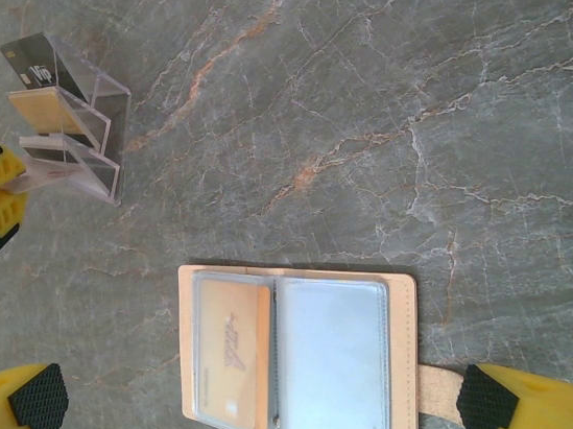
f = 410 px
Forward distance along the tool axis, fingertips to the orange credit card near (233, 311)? 12.9 cm.
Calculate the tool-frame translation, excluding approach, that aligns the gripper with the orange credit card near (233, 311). 1.6 cm left; 7.8 cm down.
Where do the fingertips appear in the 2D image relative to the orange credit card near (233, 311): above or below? Below.
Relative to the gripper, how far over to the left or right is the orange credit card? 1.6 cm left.
